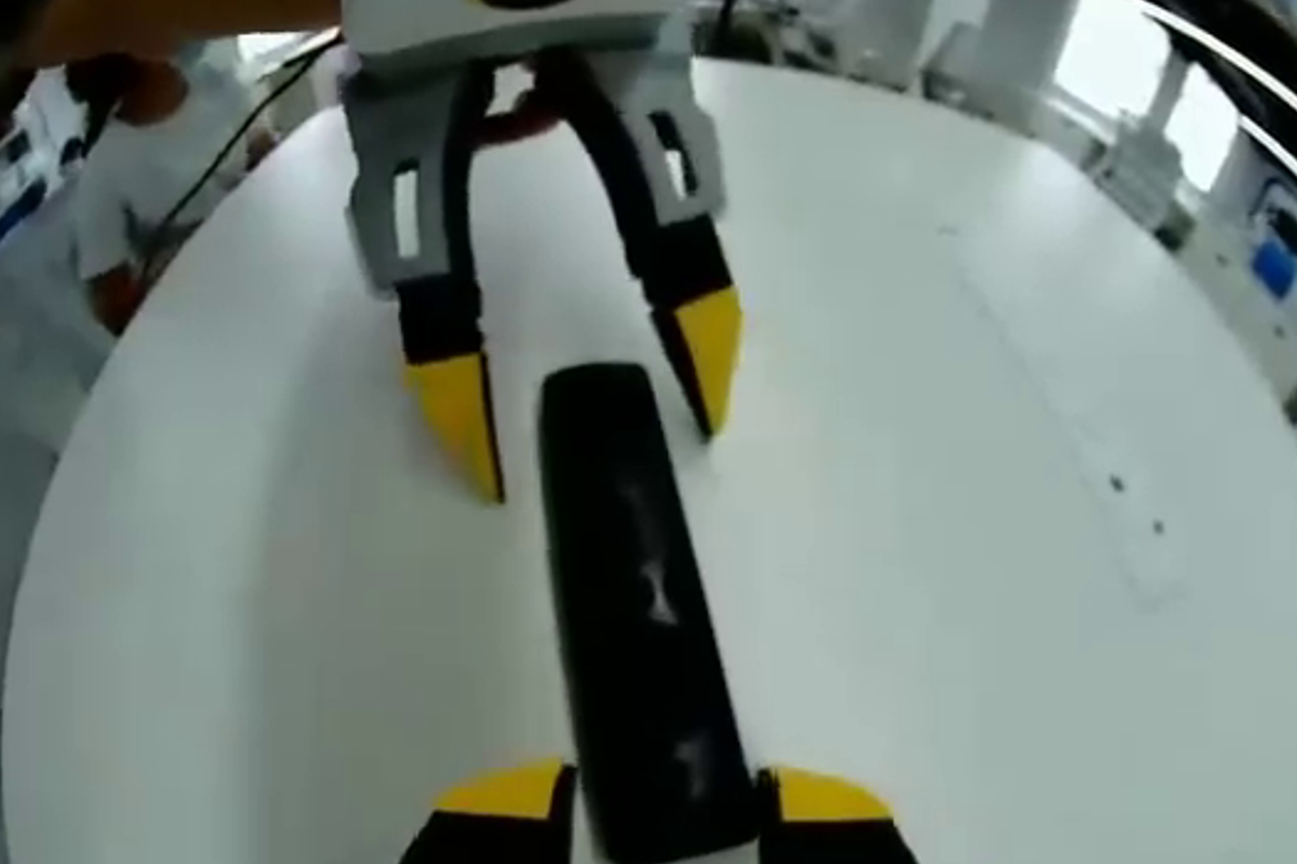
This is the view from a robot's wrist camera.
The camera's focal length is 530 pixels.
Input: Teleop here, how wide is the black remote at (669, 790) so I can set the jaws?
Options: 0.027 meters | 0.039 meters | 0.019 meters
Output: 0.039 meters
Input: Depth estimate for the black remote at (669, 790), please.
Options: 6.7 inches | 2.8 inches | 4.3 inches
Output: 4.3 inches
